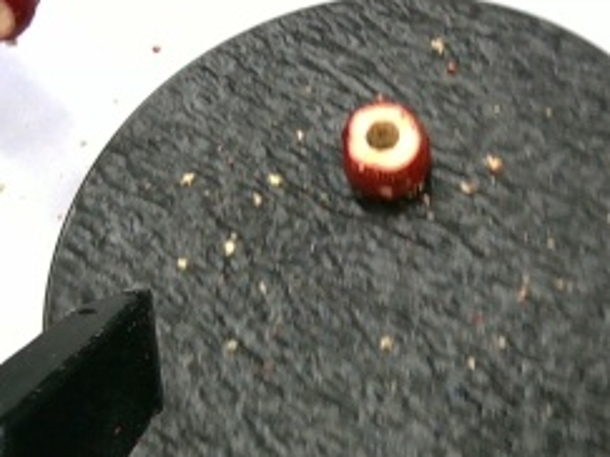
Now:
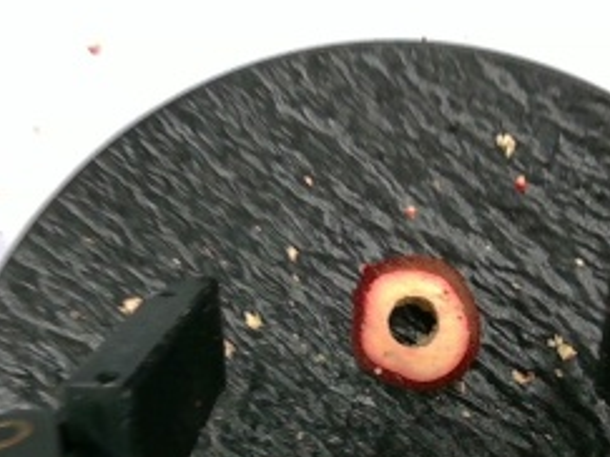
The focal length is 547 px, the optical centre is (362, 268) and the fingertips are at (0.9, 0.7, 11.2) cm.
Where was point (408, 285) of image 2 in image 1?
[377, 115]
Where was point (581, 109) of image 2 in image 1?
[485, 17]
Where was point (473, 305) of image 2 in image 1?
[425, 132]
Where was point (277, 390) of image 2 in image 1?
[291, 220]
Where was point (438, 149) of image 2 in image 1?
[392, 57]
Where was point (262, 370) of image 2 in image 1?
[280, 208]
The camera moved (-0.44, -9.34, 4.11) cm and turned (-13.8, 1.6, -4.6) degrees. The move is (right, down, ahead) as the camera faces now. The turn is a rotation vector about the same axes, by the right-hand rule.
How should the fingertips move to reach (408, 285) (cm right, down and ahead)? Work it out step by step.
Same point in image 1: (377, 115)
Lens distortion: small
Corrected for the turn = (377, 115) rotated by (13.8, -1.6, 4.6) degrees = (382, -39)
Disparity in y = -39 - 285 = -324 px
Pixels from centre = -39 - 268 = -307 px
Depth = (focal length · move down - pixels from centre · move ahead) / disparity = (547 · (-9.34) - (-307) · 4.11) / (-324) = (-5108.98 - (-1261.77)) / (-324) = -3847.21 / (-324) = 11.9 cm
Right of the camera = (x - centre x) · depth / focal length = (408 - 362) · 11.9 / 547 = 1.0 cm
Down from the camera = (y - centre y) · depth / focal length = (285 - 268) · 11.9 / 547 = 0.4 cm
Offset = (right, down, depth) - fingertips = (1.0, 0.4, 11.9) - (0.9, 0.7, 11.2) = (0.1, -0.3, 0.7) cm
Between the fingers? maybe
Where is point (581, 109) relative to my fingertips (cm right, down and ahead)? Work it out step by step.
Same point in image 1: (485, 17)
Lens distortion: small
Corrected for the turn = (485, 17) rotated by (13.8, -1.6, 4.6) degrees = (515, -151)
Disparity in y = -151 - 109 = -260 px
Pixels from centre = -151 - 268 = -419 px
Depth = (focal length · move down - pixels from centre · move ahead) / disparity = (547 · (-9.34) - (-419) · 4.11) / (-260) = (-5108.98 - (-1722.09)) / (-260) = -3386.89 / (-260) = 13.0 cm
Right of the camera = (x - centre x) · depth / focal length = (581 - 362) · 13.0 / 547 = 5.2 cm
Down from the camera = (y - centre y) · depth / focal length = (109 - 268) · 13.0 / 547 = -3.8 cm
Offset = (right, down, depth) - fingertips = (5.2, -3.8, 13.0) - (0.9, 0.7, 11.2) = (4.3, -4.5, 1.8) cm
Between the fingers? no
